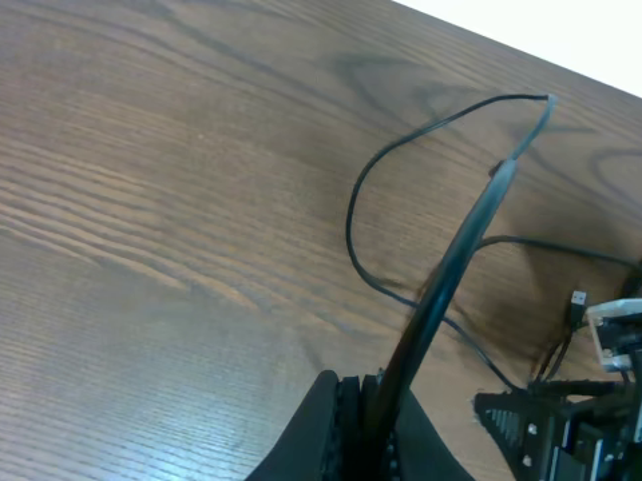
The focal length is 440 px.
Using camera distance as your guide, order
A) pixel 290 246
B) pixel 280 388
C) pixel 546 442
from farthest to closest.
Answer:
1. pixel 290 246
2. pixel 280 388
3. pixel 546 442

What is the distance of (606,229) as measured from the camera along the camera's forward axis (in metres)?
0.434

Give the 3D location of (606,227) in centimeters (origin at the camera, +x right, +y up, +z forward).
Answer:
(30.4, 1.4, 43.5)

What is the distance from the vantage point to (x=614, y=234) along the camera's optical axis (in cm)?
43.5

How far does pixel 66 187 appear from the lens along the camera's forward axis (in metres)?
0.386

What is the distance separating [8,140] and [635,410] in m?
0.502

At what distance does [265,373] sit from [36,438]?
0.571 ft

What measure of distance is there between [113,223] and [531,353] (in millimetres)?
397

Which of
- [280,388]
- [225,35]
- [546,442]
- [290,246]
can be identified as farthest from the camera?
[225,35]

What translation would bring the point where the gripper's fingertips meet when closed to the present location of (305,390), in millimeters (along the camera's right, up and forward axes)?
(-20, -94, 277)

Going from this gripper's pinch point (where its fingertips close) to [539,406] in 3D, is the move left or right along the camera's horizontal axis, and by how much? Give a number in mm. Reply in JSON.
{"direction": "right", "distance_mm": 122}

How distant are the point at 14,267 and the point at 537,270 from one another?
0.464m

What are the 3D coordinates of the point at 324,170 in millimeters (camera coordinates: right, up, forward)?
(4, 67, 414)

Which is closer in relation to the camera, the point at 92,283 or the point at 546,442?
the point at 546,442

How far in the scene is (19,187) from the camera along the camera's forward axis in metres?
0.382

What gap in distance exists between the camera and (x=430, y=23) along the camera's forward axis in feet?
1.517

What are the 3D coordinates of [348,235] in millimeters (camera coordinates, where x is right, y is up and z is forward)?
(26, 4, 402)

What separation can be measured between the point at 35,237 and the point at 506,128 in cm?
45.1

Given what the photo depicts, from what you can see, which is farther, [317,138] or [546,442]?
[317,138]

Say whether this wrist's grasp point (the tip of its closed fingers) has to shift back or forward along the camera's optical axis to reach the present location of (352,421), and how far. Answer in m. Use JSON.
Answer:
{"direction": "back", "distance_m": 0.018}

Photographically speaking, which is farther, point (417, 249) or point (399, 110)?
point (399, 110)

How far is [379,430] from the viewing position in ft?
0.233

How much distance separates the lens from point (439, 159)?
429 mm

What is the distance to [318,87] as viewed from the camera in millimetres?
432

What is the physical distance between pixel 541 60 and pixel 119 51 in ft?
1.438

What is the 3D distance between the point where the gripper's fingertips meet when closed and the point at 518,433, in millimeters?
223

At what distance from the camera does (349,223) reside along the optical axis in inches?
15.93
